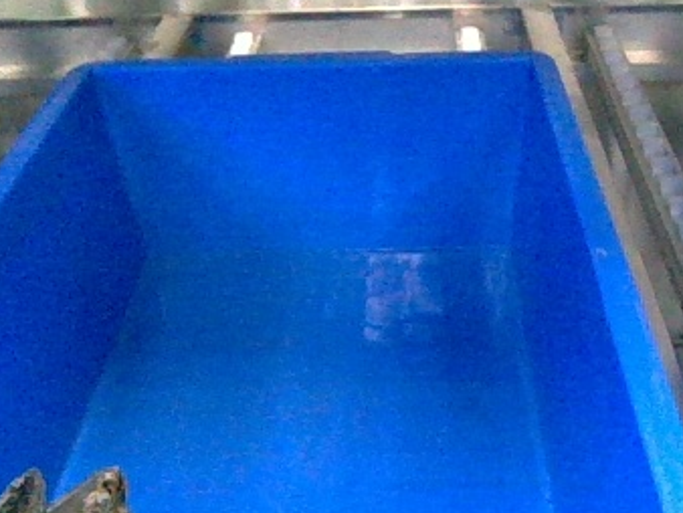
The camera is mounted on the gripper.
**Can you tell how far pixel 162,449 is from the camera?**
Approximately 54.3 centimetres.

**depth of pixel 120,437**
The depth is 55.6 centimetres.

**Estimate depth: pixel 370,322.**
Depth: 64.7 centimetres.

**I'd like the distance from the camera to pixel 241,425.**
56.0 centimetres from the camera.

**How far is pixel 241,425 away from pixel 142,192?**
Around 24.6 centimetres, point to point.

